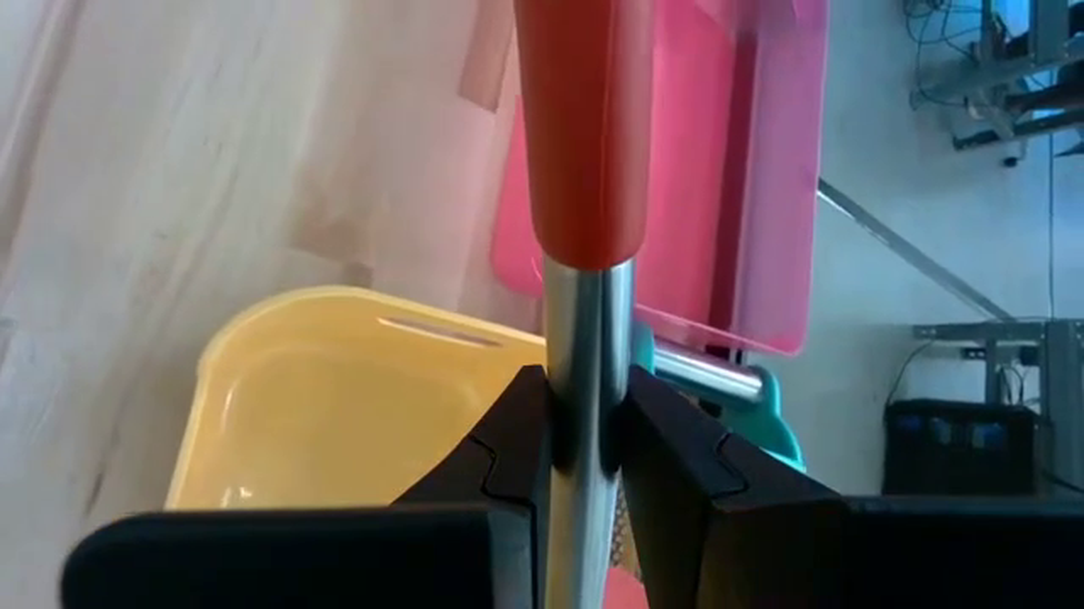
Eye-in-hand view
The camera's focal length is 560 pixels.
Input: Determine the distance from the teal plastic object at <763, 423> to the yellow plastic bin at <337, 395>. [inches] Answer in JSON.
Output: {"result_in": 9}
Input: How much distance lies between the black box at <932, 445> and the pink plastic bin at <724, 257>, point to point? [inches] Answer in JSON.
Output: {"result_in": 94}
